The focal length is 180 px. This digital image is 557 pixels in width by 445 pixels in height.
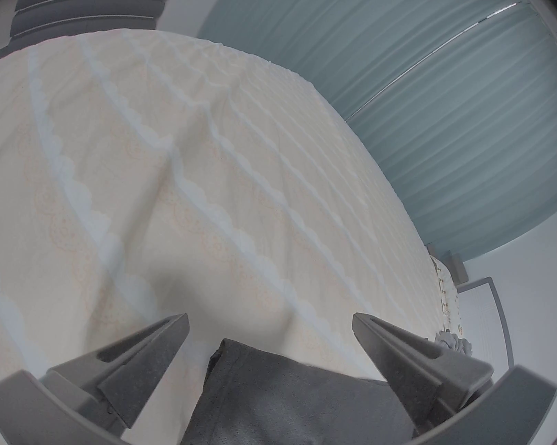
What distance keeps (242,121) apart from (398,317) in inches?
17.42

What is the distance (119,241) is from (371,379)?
30.1 cm

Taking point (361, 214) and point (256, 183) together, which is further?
point (361, 214)

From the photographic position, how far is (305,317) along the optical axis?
0.486 feet

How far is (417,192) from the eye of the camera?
3.870 ft

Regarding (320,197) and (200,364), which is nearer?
(200,364)

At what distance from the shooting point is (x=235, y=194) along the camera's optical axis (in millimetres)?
158

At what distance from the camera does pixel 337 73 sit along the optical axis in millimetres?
981

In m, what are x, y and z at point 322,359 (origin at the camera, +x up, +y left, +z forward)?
(-0.128, -0.043, 0.139)

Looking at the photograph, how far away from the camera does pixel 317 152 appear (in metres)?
0.345

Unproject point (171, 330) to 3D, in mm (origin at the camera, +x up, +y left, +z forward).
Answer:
(-50, 49, 66)

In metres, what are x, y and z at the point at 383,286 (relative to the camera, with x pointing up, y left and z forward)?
(-0.116, -0.195, 0.291)

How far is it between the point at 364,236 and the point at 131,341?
34.7 centimetres

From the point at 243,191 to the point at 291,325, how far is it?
0.415ft

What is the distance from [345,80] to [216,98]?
1.237m

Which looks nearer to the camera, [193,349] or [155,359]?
[155,359]

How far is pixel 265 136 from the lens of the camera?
243mm

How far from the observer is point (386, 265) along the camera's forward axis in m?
0.343

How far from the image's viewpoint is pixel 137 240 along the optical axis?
89 mm

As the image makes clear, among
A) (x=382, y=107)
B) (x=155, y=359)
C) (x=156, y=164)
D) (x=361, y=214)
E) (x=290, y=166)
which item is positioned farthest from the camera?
(x=382, y=107)

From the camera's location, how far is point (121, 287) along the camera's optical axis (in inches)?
2.86

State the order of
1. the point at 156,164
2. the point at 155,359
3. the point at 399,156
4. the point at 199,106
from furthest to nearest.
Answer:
the point at 399,156 > the point at 199,106 > the point at 156,164 > the point at 155,359

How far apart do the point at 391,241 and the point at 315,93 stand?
2.598 feet
